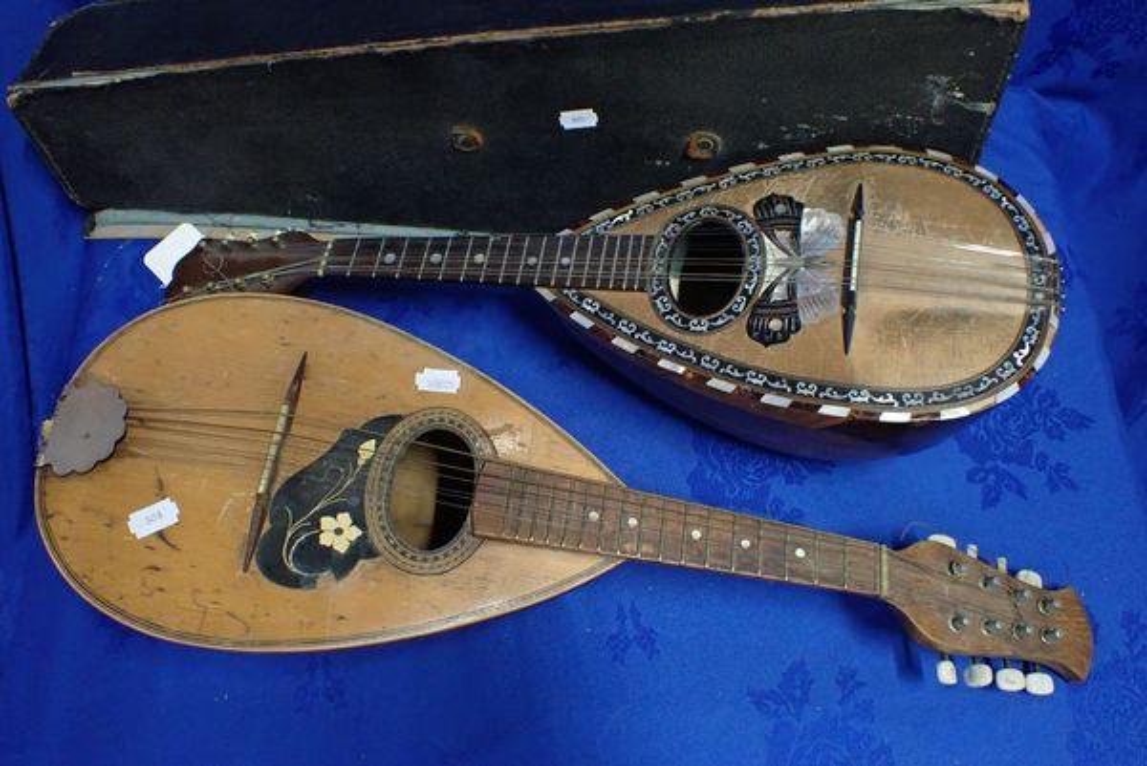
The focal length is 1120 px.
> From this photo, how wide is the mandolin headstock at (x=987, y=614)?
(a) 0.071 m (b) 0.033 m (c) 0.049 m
a
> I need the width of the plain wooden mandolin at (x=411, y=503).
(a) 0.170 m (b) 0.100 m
a
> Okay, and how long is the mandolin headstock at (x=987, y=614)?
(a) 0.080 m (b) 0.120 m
b
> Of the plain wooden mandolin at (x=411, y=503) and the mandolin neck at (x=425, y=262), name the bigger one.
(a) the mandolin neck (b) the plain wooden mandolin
b
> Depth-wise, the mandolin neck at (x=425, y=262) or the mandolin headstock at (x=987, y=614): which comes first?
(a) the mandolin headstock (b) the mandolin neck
a
